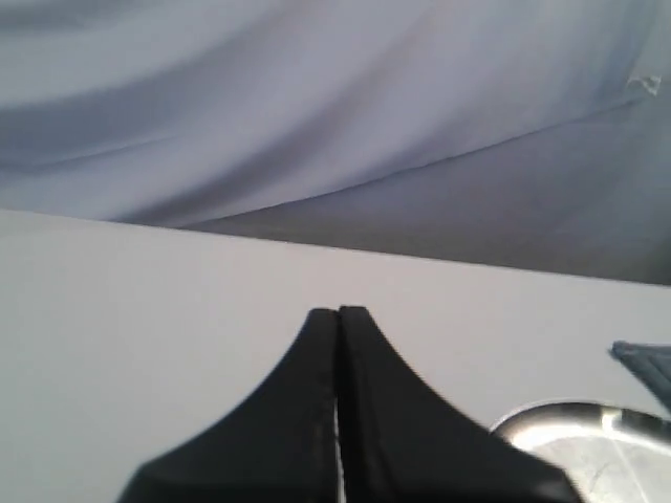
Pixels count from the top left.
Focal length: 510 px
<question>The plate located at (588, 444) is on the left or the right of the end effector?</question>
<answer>right</answer>
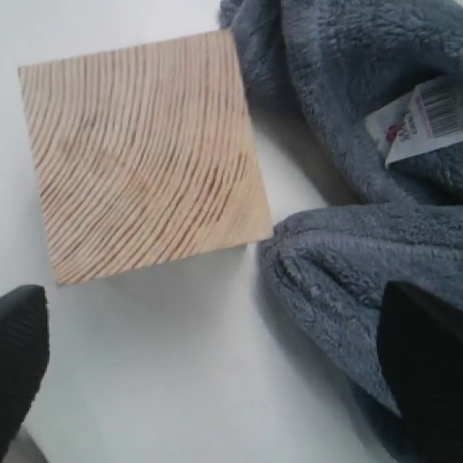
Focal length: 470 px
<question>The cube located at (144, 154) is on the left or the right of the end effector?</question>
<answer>left</answer>
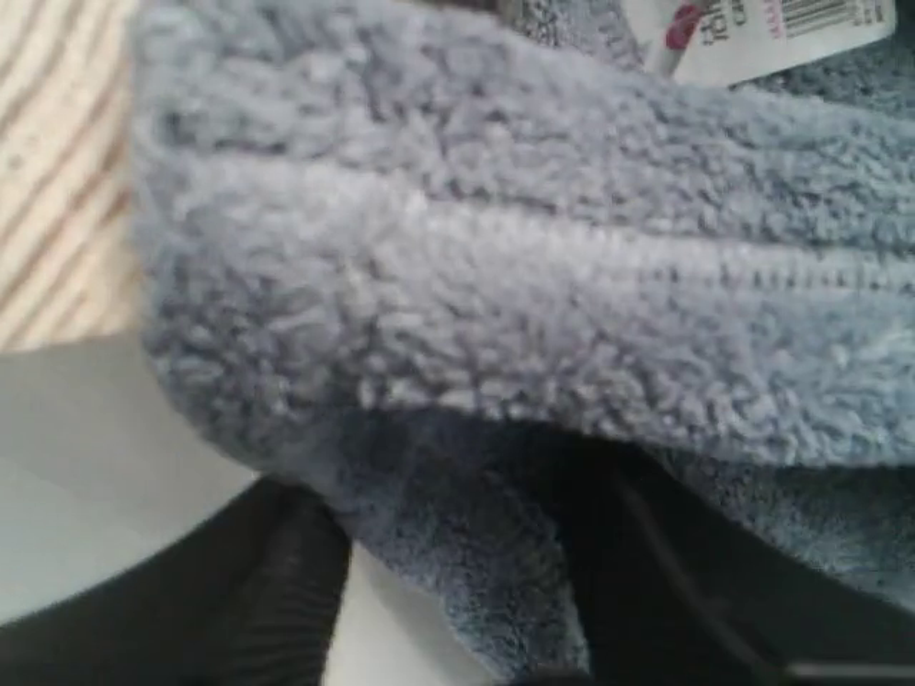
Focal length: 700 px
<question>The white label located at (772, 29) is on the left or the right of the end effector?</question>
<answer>right</answer>
